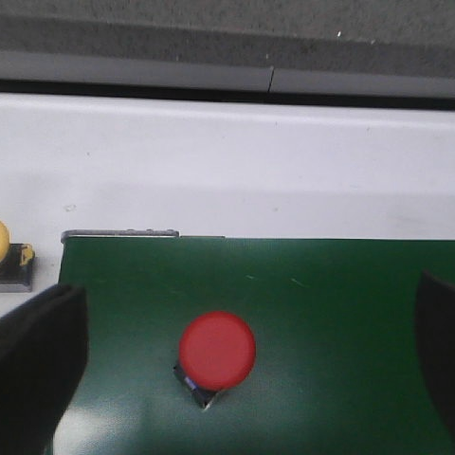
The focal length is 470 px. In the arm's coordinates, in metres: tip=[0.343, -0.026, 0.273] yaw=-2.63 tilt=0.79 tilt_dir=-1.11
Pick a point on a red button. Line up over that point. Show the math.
Red button: pixel (218, 354)
Spot straight below the gripper: (229, 380)
Error right in the picture ≈ -0.006 m
Error up in the picture ≈ 0.011 m
Picture right, in the arm's axes = (cos(yaw), sin(yaw)) = (cos(-2.63), sin(-2.63)) = (-0.872, -0.490)
Picture up, in the arm's axes = (-sin(yaw), cos(yaw)) = (0.490, -0.872)
Move = error right * picture right + error up * picture up = -0.006 * (-0.872, -0.490) + 0.011 * (0.490, -0.872) = (0.011, -0.007) m
Goal = tip + move = (0.343, -0.026) + (0.011, -0.007) = (0.354, -0.033) m
Distance to move = sqrt(0.011^2 + (-0.007)^2) = 0.013 m
Lined up before the move (within 0.02 m)? 0.013 < 0.02, so yes
